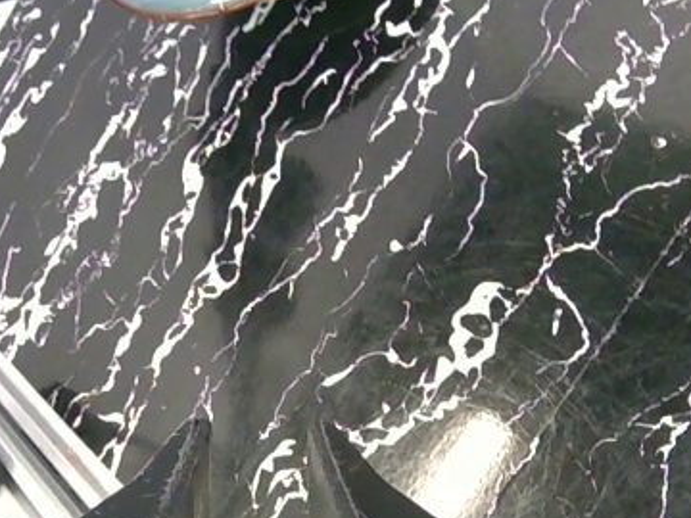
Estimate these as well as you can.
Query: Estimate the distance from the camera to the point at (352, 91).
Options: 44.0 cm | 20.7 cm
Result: 44.0 cm
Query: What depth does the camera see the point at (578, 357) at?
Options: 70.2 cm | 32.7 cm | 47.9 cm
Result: 32.7 cm
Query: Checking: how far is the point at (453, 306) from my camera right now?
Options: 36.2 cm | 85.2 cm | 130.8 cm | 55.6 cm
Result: 36.2 cm
